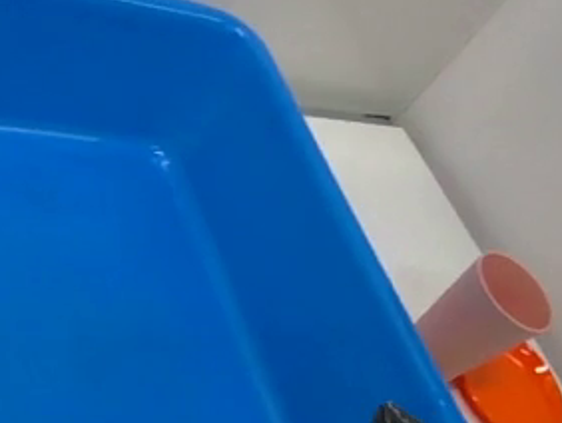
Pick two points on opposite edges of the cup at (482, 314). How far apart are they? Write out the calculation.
True size ~ 7.8 cm
Opposite edges: (462, 275), (503, 352)
Apparent size = sqrt((503 - 462)**2 + (352 - 275)**2) = 87 px
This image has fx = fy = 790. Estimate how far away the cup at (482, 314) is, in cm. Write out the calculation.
Depth = focal length * true size / apparent size = 790 * 7.8 / 87 = 70.8 cm
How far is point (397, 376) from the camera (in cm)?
55.7
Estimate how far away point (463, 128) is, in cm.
99.8
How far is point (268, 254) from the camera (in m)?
0.66
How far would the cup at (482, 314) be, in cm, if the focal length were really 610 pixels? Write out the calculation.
Depth = focal length * true size / apparent size = 610 * 7.8 / 87 = 54.7 cm
